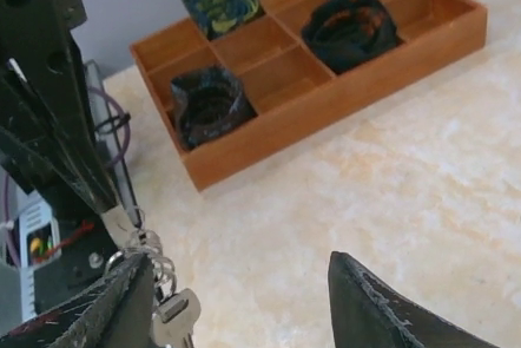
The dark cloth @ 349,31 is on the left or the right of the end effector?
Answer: right
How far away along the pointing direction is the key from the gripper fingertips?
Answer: 19 millimeters
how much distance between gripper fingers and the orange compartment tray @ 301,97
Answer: 369 millimeters
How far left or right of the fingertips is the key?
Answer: left 29 millimeters
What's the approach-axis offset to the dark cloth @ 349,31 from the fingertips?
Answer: 399 millimeters
